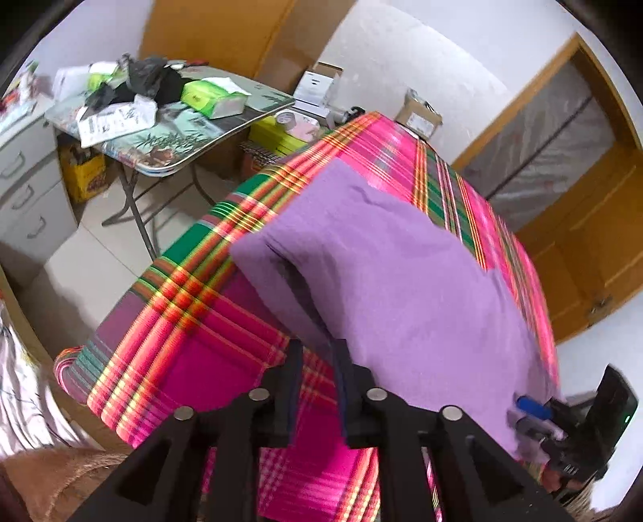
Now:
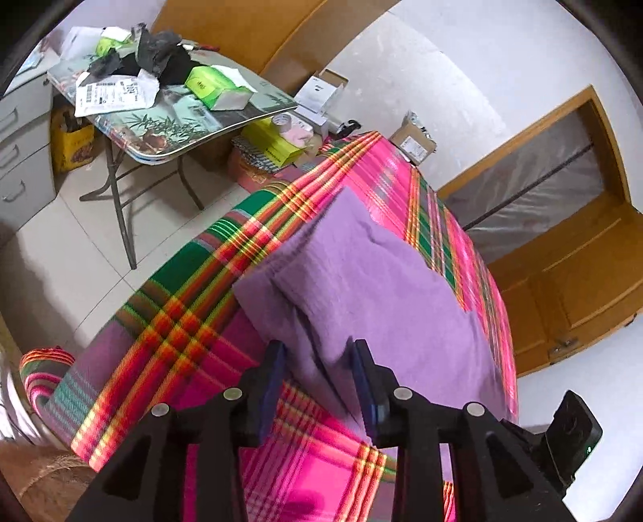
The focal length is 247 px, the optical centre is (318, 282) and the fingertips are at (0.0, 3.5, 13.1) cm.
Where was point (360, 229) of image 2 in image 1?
[353, 192]
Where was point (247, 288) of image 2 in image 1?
[241, 250]
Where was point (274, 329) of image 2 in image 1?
[270, 286]
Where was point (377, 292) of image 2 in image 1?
[376, 248]
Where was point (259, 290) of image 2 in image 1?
[250, 249]
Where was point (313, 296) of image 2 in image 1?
[306, 253]
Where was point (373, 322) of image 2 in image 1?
[374, 277]
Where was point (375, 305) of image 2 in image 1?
[375, 260]
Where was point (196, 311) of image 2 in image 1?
[199, 276]
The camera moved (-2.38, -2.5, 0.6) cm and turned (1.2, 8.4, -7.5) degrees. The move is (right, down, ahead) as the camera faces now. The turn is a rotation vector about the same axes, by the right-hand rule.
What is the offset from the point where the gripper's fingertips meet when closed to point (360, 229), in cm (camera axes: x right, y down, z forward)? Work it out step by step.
In image 1: (353, 192)
Lens distortion: small
With the camera's turn undone = (353, 192) rotated by (-1.2, -8.4, 7.5) degrees = (327, 202)
Parallax in x = 327 - 360 = -33 px
Pixels from centre = 327 - 318 = 9 px
Depth = (focal length · move right - pixels from centre · move ahead) / parallax = (247 · (-2.38) - 9 · 0.6) / (-33) = (-587.86 - 5.4) / (-33) = -593.26 / (-33) = 18.0 cm
Right of the camera = (x - centre x) · depth / focal length = (360 - 318) · 18.0 / 247 = 3.1 cm
Down from the camera = (y - centre y) · depth / focal length = (229 - 282) · 18.0 / 247 = -3.9 cm
Offset = (right, down, depth) - fingertips = (3.1, -3.9, 18.0) - (0.0, 3.5, 13.1) = (3.1, -7.4, 4.9) cm
Between the fingers? no
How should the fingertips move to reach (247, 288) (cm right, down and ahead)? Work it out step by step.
In image 1: (241, 250)
Lens distortion: small
With the camera's turn undone = (241, 250) rotated by (-1.2, -8.4, 7.5) degrees = (204, 241)
Parallax in y = 241 - 288 = -47 px
Pixels from centre = 241 - 282 = -41 px
Depth = (focal length · move down - pixels from centre · move ahead) / parallax = (247 · (-2.5) - (-41) · 0.6) / (-47) = (-617.5 - (-24.6)) / (-47) = -592.9 / (-47) = 12.6 cm
Right of the camera ≈ -3.8 cm
Down from the camera ≈ 0.4 cm
Offset = (right, down, depth) - fingertips = (-3.8, 0.4, 12.6) - (0.0, 3.5, 13.1) = (-3.8, -3.1, -0.5) cm
Between the fingers? no
